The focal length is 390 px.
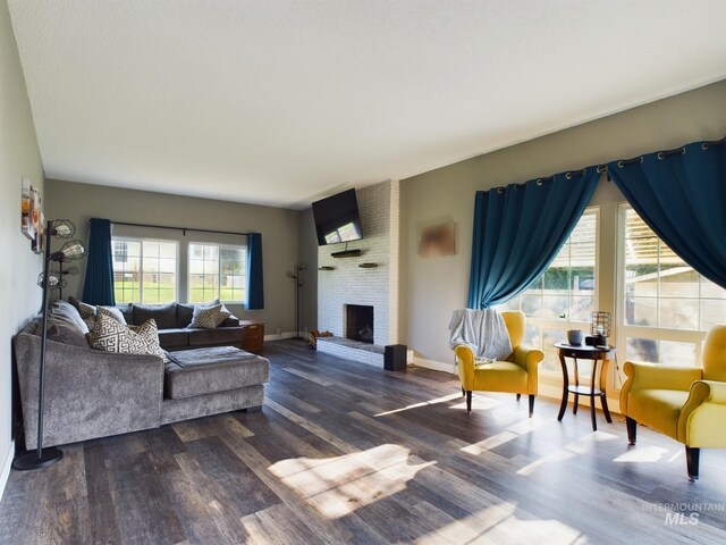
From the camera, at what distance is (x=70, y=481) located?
7.59 ft

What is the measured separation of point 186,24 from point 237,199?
17.2 feet

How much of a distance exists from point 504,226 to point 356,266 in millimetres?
2768

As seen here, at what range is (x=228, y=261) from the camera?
25.2 feet

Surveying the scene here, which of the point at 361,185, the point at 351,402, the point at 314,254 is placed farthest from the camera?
the point at 314,254

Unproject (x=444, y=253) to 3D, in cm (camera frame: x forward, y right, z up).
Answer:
(530, 109, 25)

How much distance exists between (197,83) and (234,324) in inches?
172

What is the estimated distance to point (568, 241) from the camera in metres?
4.04

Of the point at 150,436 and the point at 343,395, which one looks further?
the point at 343,395

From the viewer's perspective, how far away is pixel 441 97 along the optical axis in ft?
10.7

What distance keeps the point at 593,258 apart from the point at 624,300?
1.56ft

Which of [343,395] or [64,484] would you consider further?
[343,395]

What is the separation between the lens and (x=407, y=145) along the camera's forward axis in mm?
4438

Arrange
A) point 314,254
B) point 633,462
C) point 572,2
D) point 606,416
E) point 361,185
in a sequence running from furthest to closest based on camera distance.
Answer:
point 314,254, point 361,185, point 606,416, point 633,462, point 572,2

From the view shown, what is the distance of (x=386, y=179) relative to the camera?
5945mm

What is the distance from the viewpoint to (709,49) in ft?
8.61

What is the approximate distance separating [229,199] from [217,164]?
2341 millimetres

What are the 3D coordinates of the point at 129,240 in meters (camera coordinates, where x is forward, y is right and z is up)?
(6.63, -3.92, 0.54)

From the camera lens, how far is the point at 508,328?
13.2 feet

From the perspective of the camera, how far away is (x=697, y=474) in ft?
7.84

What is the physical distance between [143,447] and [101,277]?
14.3ft

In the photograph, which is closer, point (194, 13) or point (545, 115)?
point (194, 13)

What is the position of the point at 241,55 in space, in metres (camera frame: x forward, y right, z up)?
(2.67, -0.83, 1.47)
